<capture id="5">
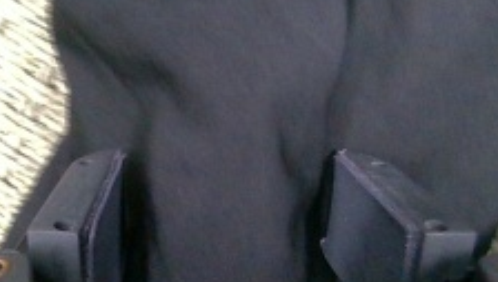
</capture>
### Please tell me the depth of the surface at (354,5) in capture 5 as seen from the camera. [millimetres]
145 mm

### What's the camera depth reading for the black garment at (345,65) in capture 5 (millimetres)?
145 mm

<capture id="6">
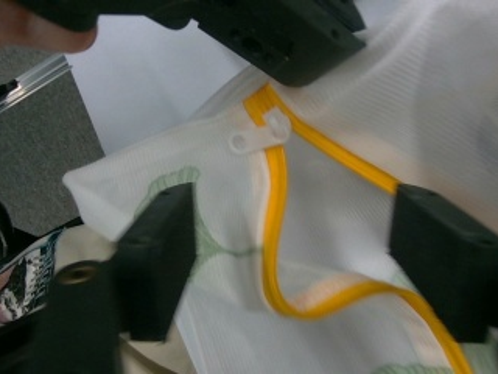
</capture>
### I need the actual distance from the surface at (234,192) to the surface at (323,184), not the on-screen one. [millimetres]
41 mm

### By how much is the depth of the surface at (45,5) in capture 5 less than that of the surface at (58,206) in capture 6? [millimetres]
884 mm

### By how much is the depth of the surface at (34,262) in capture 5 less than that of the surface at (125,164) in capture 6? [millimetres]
66 mm

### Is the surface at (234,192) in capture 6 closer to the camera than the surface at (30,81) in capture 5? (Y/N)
Y

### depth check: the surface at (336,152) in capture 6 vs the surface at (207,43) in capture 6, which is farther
the surface at (207,43) in capture 6

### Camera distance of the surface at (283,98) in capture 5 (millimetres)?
141 mm

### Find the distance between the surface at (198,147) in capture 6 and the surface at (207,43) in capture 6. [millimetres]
91 mm

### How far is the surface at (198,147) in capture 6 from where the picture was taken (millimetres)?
135 mm

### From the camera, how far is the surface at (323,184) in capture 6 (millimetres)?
149 mm

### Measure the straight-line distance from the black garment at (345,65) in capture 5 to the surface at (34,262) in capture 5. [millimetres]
103 mm

